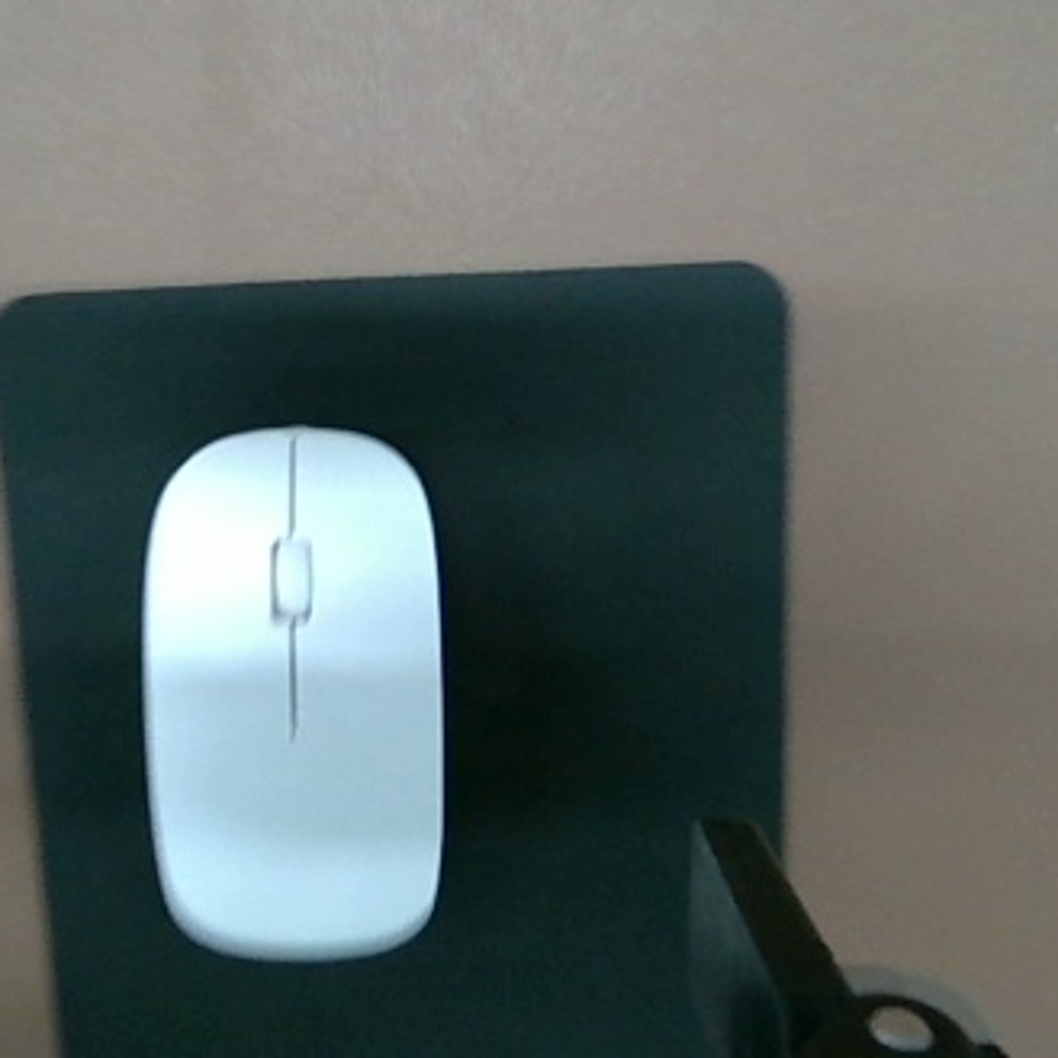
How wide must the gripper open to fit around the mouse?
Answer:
58 millimeters
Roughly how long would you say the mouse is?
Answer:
111 millimeters
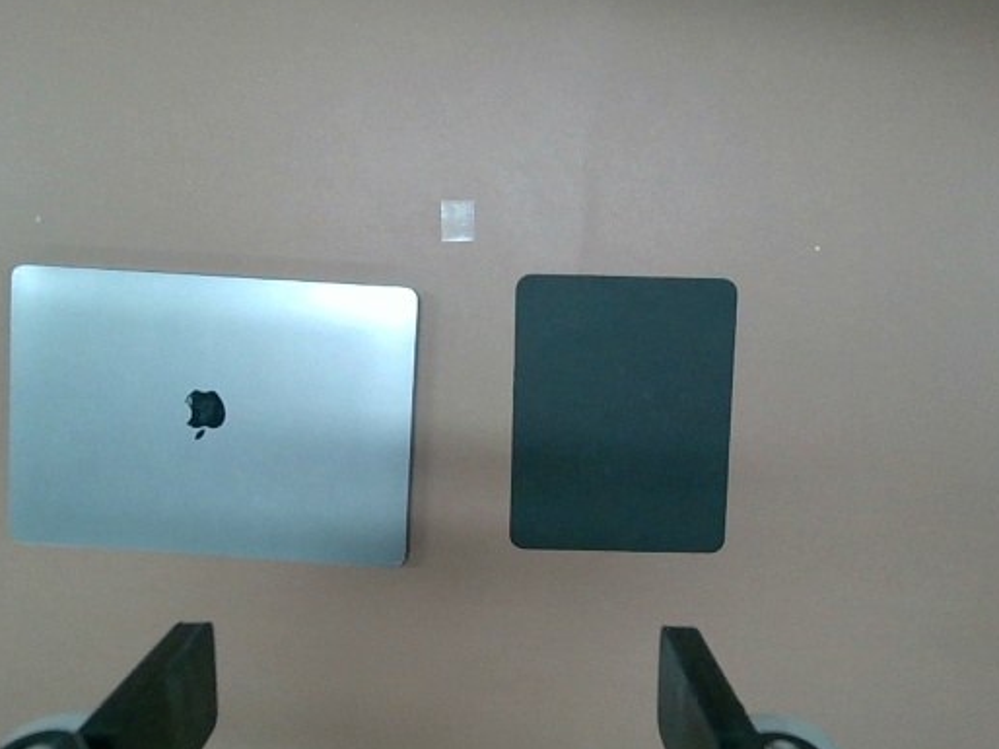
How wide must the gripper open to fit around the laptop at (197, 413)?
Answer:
207 millimeters
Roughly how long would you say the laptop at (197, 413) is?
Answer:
301 millimeters
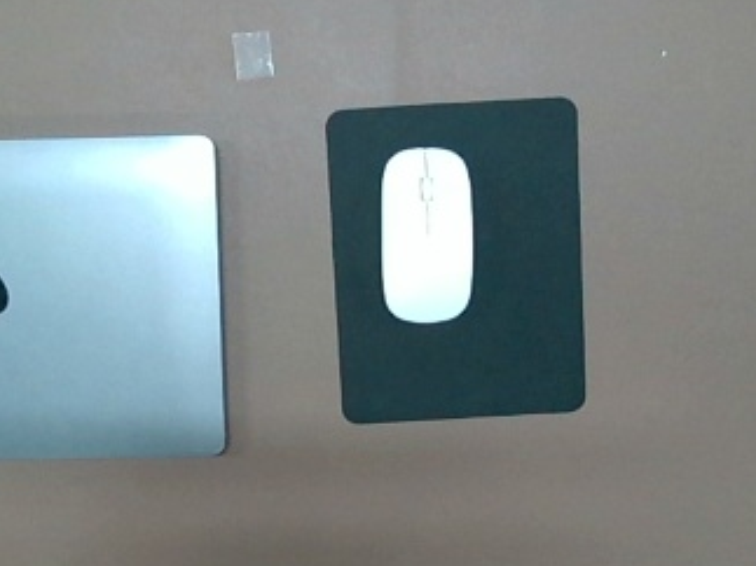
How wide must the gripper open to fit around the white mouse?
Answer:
58 millimeters
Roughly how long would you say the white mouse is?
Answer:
113 millimeters
